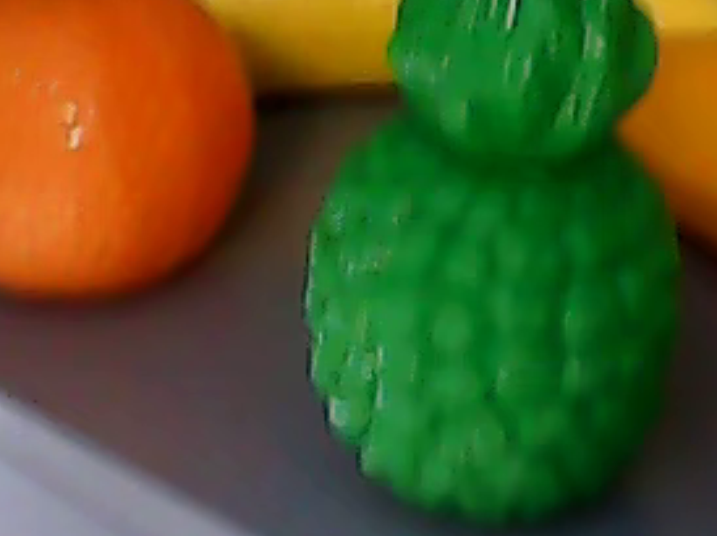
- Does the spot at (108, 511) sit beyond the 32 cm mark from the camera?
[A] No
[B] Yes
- A
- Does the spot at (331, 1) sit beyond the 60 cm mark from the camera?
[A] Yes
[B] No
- B
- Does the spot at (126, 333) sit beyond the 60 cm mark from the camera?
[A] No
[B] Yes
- A
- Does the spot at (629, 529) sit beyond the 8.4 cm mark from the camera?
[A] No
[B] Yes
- B
